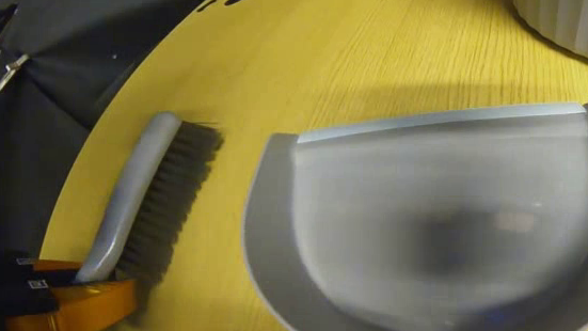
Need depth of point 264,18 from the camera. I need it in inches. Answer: Maybe 16.2 in.
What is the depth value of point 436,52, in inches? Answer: The depth is 9.4 in.
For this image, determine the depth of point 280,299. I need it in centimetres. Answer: That's 14.3 cm.
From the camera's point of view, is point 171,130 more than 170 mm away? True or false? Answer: True.
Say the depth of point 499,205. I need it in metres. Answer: Somewhere near 0.144 m.
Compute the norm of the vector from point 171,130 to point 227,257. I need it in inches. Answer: About 4.3 in, straight-line.
